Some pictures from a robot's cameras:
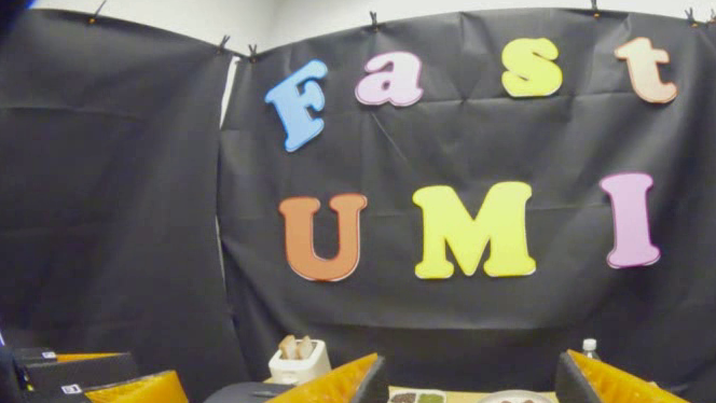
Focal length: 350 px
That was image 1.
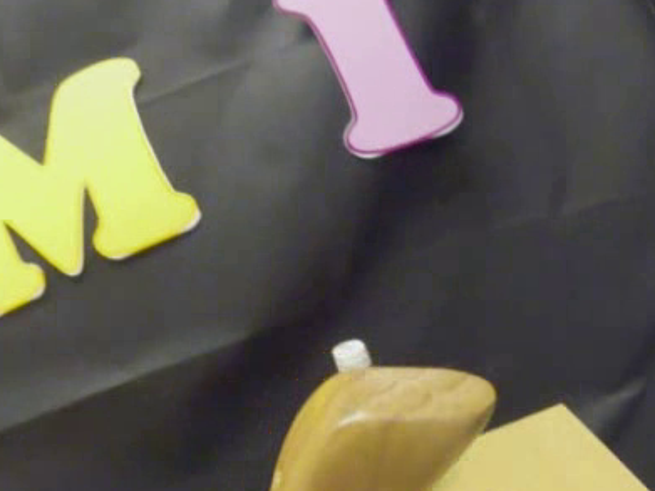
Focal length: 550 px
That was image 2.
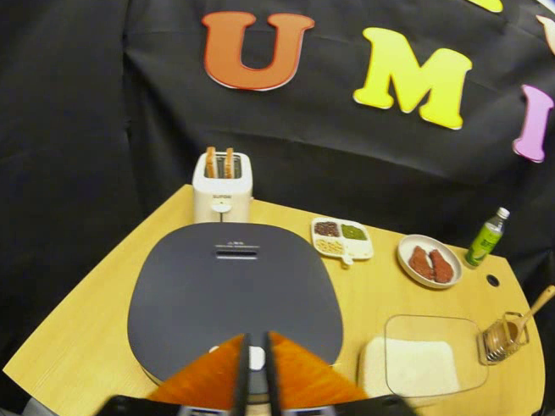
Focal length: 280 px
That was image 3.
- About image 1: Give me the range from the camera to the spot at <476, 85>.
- Depth: 1010 millimetres.
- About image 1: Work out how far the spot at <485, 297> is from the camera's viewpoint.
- The depth is 910 millimetres.
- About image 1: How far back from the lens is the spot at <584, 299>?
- About 780 millimetres.
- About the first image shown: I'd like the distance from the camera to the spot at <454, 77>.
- Approximately 1037 millimetres.
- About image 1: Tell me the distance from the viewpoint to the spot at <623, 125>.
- Around 803 millimetres.
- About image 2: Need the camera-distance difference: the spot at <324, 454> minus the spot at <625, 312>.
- My estimate is -641 millimetres.
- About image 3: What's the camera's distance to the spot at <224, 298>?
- The camera is 233 millimetres from the spot at <224, 298>.
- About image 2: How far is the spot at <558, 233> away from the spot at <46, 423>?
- roughly 795 millimetres
